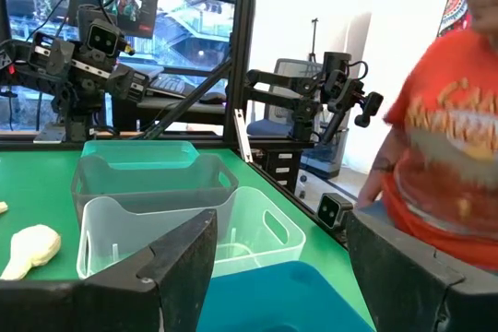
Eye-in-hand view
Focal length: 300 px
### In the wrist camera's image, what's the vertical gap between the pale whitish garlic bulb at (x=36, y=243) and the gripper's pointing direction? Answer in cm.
11.7 centimetres down.

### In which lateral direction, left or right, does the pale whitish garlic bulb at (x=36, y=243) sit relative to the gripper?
Left.

